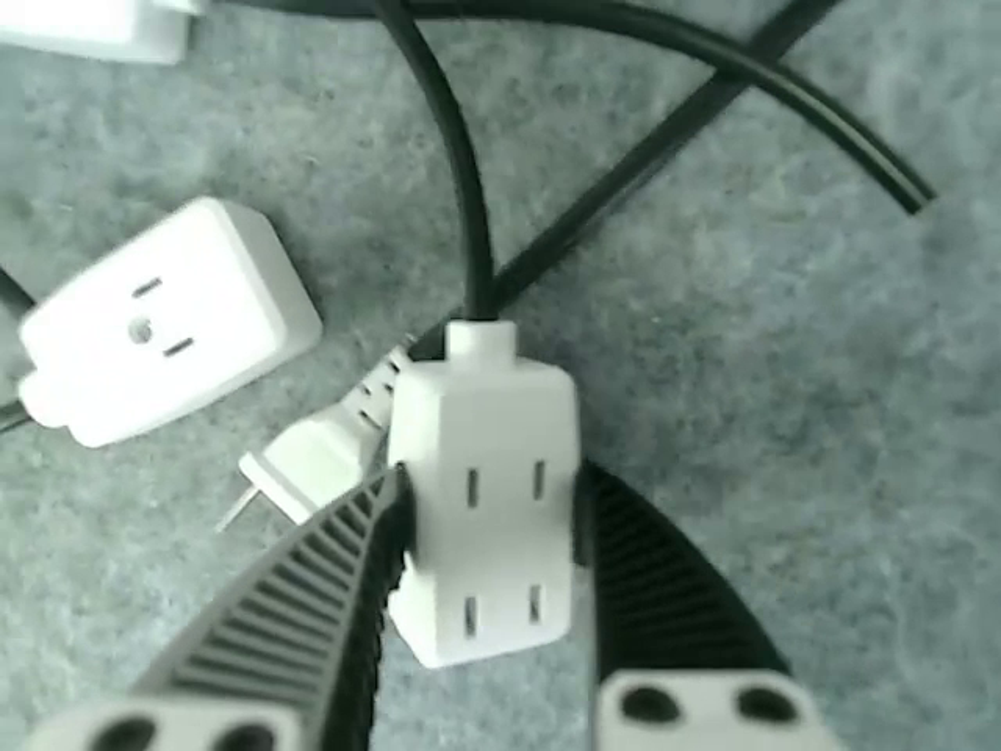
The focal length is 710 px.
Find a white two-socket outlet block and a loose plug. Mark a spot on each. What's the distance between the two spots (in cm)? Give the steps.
White two-socket outlet block: at (477, 549), depth ≈ 10.7 cm
Loose plug: at (313, 457), depth ≈ 12.6 cm
Difference across the image ≈ 3.1 cm
Depth difference = 12.6 - 10.7 = 1.9 cm
Straight-line distance = √(difference across the image² + depth difference²) = √(3.1² + 1.9²) = 3.6 cm
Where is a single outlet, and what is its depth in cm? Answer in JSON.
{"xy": [157, 337], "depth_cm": 12.1}
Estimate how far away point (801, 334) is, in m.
0.113
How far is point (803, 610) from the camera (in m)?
0.119
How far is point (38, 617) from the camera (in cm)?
16.2
